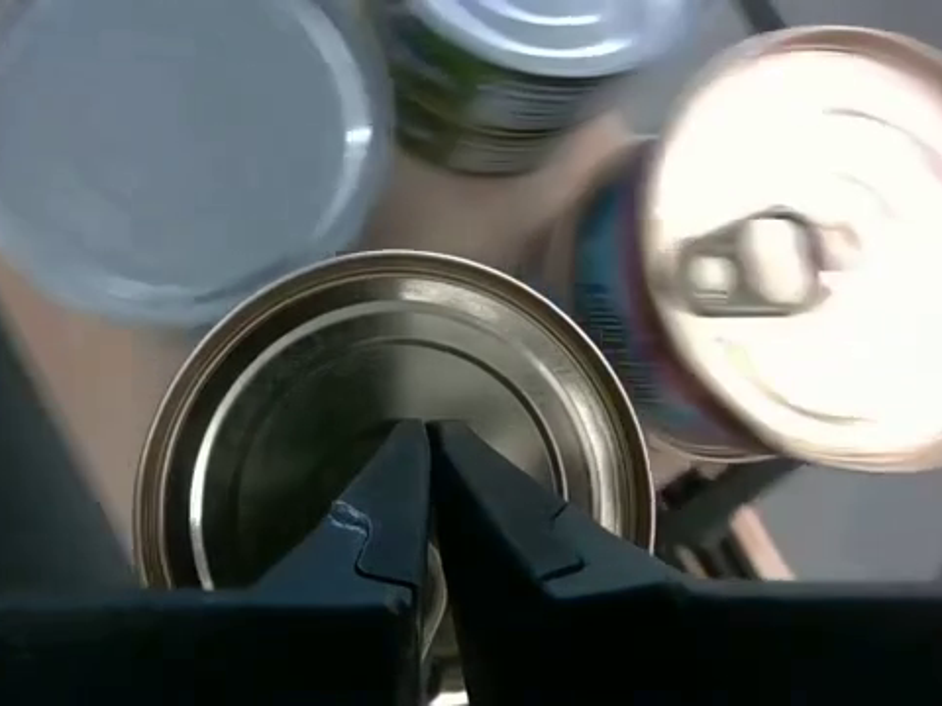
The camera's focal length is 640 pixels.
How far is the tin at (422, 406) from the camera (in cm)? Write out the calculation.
Actual span ≈ 8.2 cm
Edges: (150, 433), (621, 388)
Span in the image = sqrt((621 - 150)^2 + (433 - 388)^2) = 473 px
Distance = focal length * actual span / span in the image = 640 * 8.2 / 473 = 11.1 cm
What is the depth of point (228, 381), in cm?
10.9
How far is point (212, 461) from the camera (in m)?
0.111
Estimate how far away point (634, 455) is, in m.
0.112
